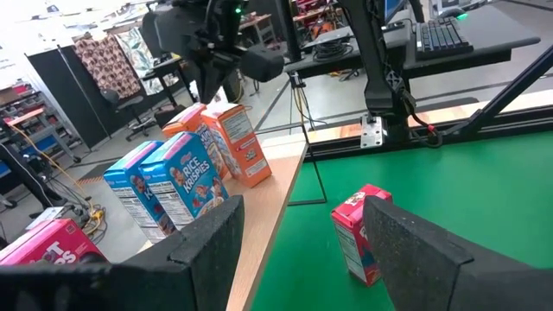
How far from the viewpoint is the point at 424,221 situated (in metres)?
0.080

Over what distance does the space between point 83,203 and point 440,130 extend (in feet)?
11.002

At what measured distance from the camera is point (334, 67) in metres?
1.035

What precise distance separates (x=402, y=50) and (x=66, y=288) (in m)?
1.111

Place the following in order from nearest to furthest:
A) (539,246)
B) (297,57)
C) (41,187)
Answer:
1. (539,246)
2. (297,57)
3. (41,187)

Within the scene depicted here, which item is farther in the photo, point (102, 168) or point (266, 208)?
point (102, 168)

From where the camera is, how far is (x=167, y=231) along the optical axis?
363 millimetres

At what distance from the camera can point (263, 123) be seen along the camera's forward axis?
3.449 m

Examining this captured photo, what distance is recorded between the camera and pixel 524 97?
2.167 ft

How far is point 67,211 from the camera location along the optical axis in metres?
2.870

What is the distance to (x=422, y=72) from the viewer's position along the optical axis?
0.941 m

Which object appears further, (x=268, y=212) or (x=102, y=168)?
(x=102, y=168)

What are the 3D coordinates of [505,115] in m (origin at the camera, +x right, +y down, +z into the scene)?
(0.490, -0.093, 0.600)

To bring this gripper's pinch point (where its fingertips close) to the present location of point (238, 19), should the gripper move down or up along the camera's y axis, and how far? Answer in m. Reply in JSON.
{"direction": "up", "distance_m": 0.187}

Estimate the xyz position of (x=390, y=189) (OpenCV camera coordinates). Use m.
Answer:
(0.218, 0.061, 0.544)

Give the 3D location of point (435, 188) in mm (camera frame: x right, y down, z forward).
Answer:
(287, 56, 508)

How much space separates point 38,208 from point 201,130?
385.6 cm

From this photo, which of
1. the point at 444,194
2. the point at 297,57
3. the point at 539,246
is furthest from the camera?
the point at 297,57

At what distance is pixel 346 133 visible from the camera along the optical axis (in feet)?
2.548

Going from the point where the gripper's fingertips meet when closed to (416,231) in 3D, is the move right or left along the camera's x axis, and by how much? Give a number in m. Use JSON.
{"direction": "right", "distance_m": 0.027}

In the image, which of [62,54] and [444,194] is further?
[62,54]

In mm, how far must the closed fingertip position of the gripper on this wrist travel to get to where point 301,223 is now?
453

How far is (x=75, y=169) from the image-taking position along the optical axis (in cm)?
415.2

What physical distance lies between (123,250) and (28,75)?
3752mm

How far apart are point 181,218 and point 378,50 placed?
0.459m

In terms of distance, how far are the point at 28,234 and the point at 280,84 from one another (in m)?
4.454

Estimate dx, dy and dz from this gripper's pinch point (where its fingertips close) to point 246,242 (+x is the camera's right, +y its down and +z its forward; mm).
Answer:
(-49, 81, 224)
